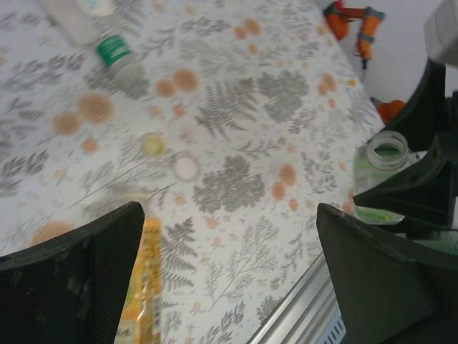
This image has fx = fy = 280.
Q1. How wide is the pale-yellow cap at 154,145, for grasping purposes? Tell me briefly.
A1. About 3.2 centimetres across.

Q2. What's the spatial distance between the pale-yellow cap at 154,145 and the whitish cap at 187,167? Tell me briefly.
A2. ~5.5 centimetres

